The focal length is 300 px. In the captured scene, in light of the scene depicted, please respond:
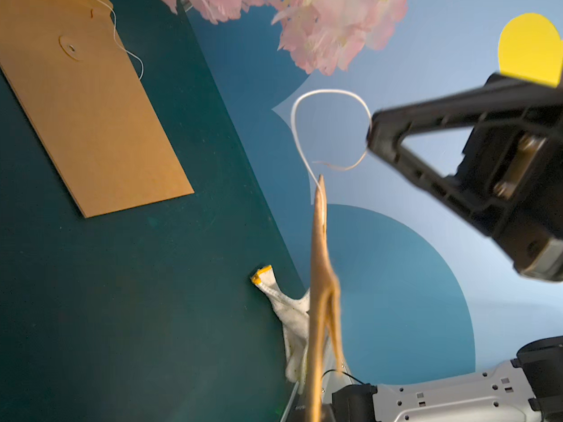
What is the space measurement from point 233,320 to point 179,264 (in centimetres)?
11.2

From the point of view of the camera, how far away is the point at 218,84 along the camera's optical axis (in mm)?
669

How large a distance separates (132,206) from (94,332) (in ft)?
0.428

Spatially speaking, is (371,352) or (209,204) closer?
(209,204)

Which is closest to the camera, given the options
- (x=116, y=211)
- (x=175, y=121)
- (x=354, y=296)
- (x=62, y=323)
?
(x=62, y=323)

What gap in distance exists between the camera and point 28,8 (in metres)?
0.337

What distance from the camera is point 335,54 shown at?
8.76 inches

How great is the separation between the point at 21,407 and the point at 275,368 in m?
0.334

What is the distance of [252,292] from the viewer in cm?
49.5

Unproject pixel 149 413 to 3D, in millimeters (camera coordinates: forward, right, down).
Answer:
(279, -122, 178)

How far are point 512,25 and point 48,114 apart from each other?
68.4 centimetres

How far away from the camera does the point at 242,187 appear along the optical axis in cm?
58.7

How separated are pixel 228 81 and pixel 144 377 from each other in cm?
55.0

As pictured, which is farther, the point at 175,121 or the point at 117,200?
the point at 175,121

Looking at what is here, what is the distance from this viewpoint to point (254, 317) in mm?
475

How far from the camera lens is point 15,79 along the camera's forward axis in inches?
11.72

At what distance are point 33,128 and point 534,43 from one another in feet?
2.361

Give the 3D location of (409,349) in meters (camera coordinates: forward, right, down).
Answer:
(0.688, 0.317, 0.321)

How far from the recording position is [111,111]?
0.377 m

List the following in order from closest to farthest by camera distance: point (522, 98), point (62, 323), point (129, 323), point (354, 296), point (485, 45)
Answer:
point (522, 98), point (62, 323), point (129, 323), point (485, 45), point (354, 296)

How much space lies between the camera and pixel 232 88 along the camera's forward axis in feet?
2.200

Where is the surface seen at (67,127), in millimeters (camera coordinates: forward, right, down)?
(321, -203, -73)

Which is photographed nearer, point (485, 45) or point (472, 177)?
point (472, 177)
